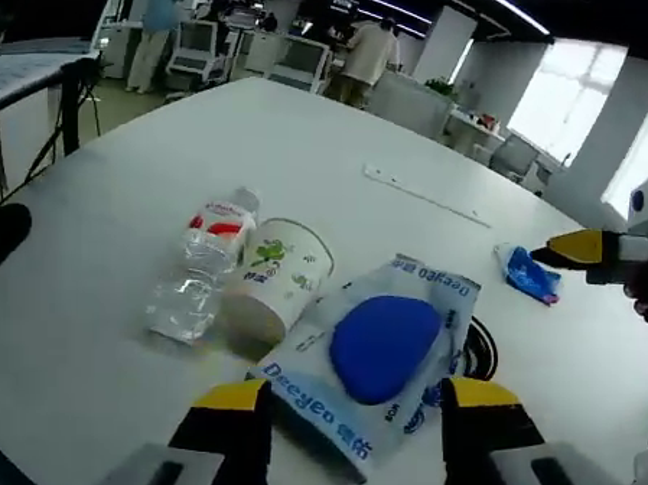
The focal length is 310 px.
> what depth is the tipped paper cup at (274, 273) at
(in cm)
About 20.4cm from the camera.
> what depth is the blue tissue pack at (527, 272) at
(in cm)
About 47.4cm from the camera.
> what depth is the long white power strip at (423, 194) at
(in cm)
About 58.8cm from the camera.
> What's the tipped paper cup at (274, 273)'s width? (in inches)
Maybe 2.4in.
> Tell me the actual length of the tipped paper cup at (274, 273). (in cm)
9.5cm or so.
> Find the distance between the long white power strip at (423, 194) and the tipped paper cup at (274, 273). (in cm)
~44.5cm
